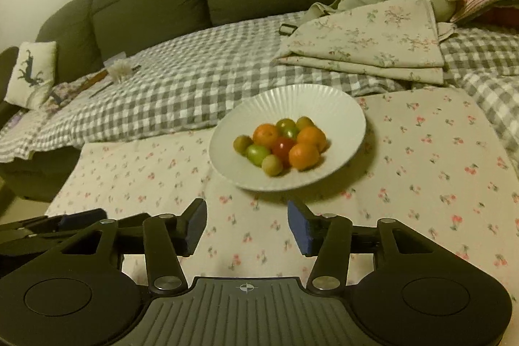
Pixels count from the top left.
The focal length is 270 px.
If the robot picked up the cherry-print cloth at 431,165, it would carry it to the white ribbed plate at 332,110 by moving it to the left in the frame.
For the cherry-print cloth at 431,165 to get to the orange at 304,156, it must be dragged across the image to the left.
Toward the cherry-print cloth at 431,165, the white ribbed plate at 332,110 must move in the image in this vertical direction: down.
